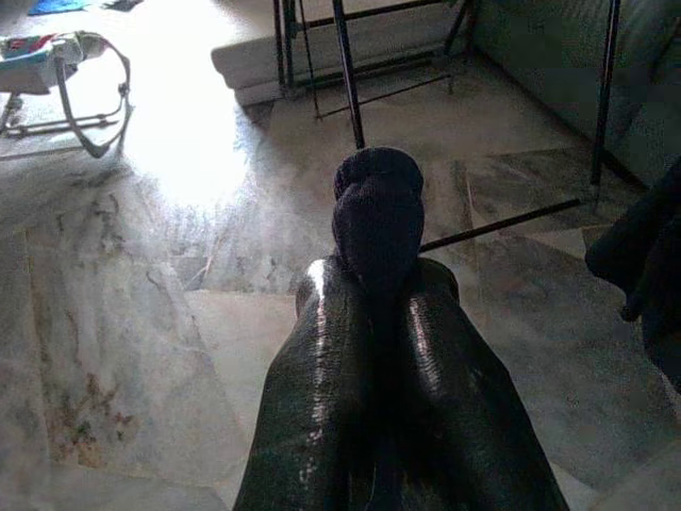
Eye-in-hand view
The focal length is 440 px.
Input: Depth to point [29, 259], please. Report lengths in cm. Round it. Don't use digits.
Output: ninety-nine centimetres
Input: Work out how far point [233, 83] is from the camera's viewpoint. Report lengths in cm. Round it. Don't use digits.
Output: one hundred thirty centimetres
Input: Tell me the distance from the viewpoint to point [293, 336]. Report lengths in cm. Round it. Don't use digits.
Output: seven centimetres
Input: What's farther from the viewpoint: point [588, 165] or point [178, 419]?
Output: point [588, 165]
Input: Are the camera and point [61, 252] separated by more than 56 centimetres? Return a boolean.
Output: true
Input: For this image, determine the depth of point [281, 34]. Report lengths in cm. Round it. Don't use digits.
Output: one hundred fourteen centimetres
